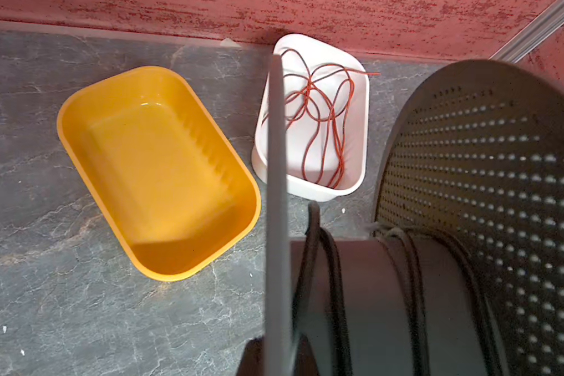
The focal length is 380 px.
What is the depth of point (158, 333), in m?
0.420
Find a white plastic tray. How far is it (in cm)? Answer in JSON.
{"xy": [318, 53], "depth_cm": 62.3}
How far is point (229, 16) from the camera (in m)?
0.616
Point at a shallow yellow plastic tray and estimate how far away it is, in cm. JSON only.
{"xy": [155, 159], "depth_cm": 50.5}
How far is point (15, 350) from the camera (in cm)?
37.4
